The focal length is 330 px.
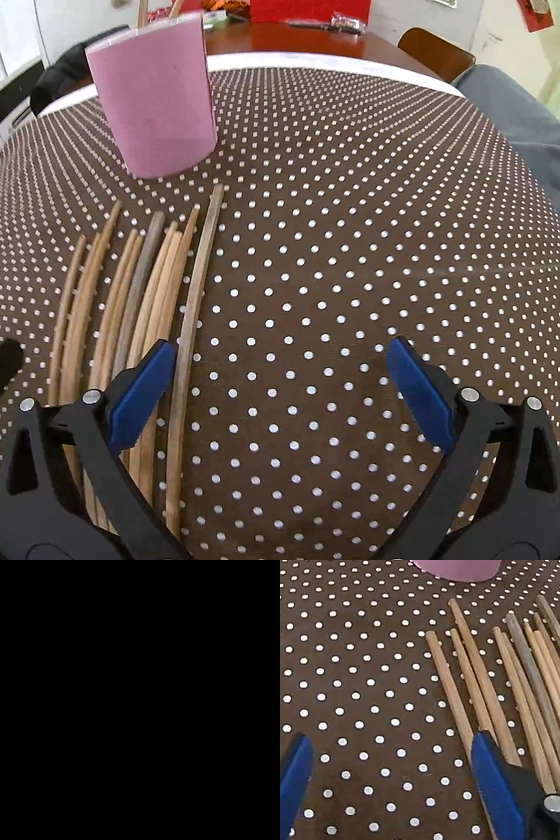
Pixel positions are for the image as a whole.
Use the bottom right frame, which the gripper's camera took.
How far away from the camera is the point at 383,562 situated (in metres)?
0.224

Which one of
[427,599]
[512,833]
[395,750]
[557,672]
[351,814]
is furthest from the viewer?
[427,599]

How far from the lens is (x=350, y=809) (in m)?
0.129

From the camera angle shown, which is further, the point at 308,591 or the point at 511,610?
the point at 511,610

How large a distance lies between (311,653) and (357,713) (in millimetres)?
43

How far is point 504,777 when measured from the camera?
94 mm

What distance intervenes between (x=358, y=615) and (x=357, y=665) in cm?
3.8

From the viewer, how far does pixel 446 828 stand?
132mm

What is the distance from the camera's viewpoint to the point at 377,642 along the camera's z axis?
180 millimetres

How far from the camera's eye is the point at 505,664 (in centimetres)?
18.6

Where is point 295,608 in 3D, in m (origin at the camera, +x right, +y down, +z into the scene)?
(-0.075, -0.054, 0.182)

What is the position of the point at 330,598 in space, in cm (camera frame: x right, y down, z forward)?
(-5.6, -6.3, 19.3)

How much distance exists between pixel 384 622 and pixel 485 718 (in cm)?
8.2

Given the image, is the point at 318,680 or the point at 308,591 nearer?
the point at 318,680

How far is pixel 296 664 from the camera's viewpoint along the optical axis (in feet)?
0.534

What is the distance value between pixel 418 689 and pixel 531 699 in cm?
6.2

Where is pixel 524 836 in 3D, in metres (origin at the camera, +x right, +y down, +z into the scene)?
(0.026, 0.034, 0.073)

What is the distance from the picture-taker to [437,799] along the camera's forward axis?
139 mm

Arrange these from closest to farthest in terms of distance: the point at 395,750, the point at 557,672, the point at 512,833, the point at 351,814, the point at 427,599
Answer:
the point at 512,833 < the point at 351,814 < the point at 395,750 < the point at 557,672 < the point at 427,599

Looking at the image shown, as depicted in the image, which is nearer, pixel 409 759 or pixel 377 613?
pixel 409 759

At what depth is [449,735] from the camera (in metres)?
0.157

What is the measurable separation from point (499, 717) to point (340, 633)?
0.321 feet
